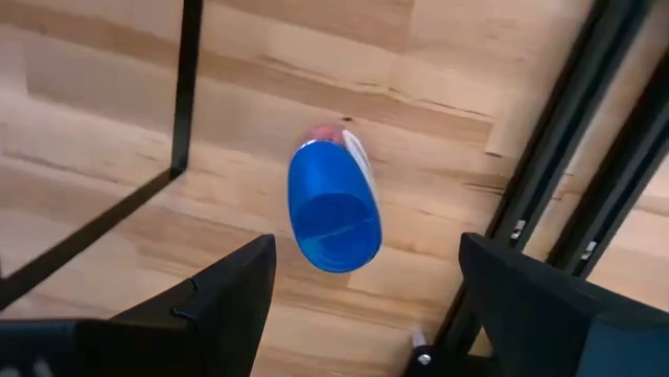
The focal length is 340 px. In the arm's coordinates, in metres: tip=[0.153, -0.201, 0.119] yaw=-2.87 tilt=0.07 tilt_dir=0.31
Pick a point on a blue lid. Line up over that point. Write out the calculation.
Blue lid: pixel (336, 220)
Spot straight below the gripper: (371, 195)
Offset right in the image ~ -0.016 m
Offset up in the image ~ -0.011 m
Image right, in the arm's axes = (cos(yaw), sin(yaw)) = (cos(-2.87), sin(-2.87)) = (-0.963, -0.268)
Image up, in the arm's axes = (-sin(yaw), cos(yaw)) = (0.268, -0.963)
Move = offset right * image right + offset up * image up = -0.016 * (-0.963, -0.268) + (-0.011) * (0.268, -0.963) = (0.012, 0.015) m
Goal = tip + move = (0.153, -0.201) + (0.012, 0.015) = (0.165, -0.186) m
Length of the move = sqrt(0.012**2 + 0.015**2) = 0.019 m
Lined up to begin with (within 0.02 m)? 0.019 < 0.02, so yes
